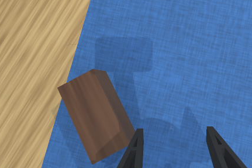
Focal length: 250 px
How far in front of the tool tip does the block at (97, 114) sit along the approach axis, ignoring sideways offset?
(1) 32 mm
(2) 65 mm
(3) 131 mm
1
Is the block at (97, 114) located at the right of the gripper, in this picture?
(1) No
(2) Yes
1
